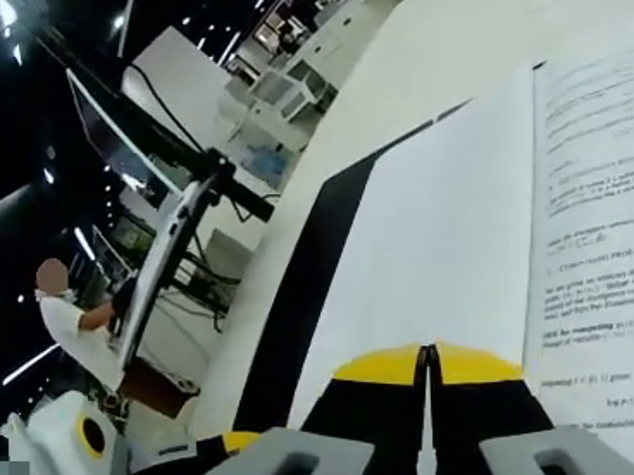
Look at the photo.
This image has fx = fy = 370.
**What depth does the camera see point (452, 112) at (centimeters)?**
28.4

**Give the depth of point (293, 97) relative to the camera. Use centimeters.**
310.9

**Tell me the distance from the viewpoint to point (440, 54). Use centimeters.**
38.9

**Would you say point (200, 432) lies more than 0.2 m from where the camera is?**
yes

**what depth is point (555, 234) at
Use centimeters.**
13.4

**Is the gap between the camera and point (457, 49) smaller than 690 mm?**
yes

